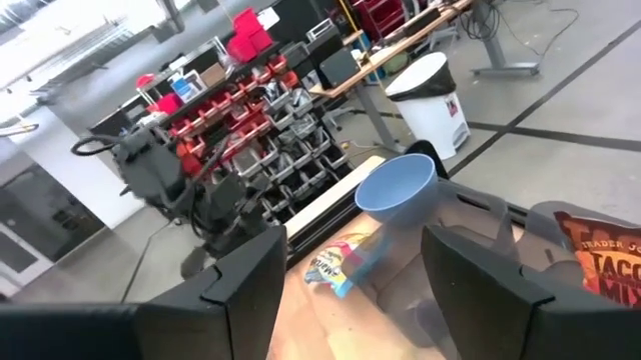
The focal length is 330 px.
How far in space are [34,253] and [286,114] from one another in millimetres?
4672

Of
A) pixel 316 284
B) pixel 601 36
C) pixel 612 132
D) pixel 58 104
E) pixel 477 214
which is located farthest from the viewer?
pixel 58 104

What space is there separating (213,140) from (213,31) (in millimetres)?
3296

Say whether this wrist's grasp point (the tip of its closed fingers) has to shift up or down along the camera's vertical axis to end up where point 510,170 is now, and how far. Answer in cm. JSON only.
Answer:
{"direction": "up", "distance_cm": 8.2}

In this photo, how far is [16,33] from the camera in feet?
11.34

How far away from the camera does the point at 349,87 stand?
2.15 metres

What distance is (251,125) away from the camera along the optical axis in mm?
2183

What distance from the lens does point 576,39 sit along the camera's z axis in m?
2.56

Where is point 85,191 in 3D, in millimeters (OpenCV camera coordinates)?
(-3422, 139, 4635)

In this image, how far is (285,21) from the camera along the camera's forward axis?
4.30 meters

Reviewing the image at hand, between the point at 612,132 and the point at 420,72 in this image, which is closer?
the point at 612,132

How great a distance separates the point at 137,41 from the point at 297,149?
3.60 metres

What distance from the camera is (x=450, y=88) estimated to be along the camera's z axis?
2.07 meters

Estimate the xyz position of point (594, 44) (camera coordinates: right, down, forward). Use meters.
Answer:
(1.993, -1.008, 2.344)

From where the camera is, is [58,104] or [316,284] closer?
[316,284]

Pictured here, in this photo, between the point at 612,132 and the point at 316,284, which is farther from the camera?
the point at 612,132

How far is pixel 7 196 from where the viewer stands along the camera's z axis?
4281mm

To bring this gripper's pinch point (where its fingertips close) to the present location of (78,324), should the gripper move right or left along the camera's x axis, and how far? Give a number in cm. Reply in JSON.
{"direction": "left", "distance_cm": 3.7}

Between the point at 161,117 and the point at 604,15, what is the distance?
11.530ft

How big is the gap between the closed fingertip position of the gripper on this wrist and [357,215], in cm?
57.3

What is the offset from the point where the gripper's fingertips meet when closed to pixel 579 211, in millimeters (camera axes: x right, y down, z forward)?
(214, 7, 170)

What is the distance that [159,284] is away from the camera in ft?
9.92

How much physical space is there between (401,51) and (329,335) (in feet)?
7.15

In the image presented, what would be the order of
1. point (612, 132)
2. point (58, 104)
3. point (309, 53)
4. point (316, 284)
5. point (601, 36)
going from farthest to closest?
point (58, 104) → point (601, 36) → point (309, 53) → point (612, 132) → point (316, 284)

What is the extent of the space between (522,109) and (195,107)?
2189mm

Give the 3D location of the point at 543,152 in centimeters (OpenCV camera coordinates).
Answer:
(122.2, -16.3, 177.1)

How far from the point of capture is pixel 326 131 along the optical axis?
2.33m
